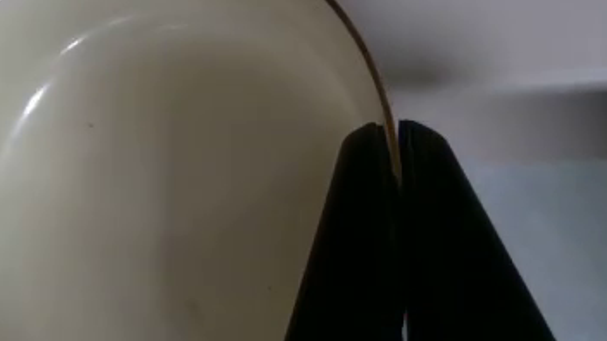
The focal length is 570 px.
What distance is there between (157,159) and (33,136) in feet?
0.14

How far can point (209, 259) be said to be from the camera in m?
0.17

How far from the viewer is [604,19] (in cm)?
20.7

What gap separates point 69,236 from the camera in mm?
180

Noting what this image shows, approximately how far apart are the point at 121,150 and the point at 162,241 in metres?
0.03

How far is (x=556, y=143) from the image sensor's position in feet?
1.51

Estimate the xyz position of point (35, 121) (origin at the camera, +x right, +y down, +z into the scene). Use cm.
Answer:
(-8.4, -1.6, 18.5)

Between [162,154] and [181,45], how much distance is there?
1.32 inches

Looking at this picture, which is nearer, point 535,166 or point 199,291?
point 199,291

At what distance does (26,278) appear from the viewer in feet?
0.59

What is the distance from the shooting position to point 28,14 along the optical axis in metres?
0.18

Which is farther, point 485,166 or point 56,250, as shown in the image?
point 485,166

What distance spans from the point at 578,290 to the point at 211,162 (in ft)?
1.54

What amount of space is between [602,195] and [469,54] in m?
0.31

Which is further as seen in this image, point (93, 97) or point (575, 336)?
point (575, 336)

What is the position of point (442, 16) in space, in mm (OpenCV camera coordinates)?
(58, -64, 228)

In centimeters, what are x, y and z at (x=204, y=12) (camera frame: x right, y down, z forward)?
(-2.9, -4.7, 17.0)

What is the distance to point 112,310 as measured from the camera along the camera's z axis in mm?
175

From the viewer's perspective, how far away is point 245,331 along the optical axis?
0.16m

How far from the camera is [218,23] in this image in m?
0.17

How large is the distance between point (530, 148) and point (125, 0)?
0.38 meters
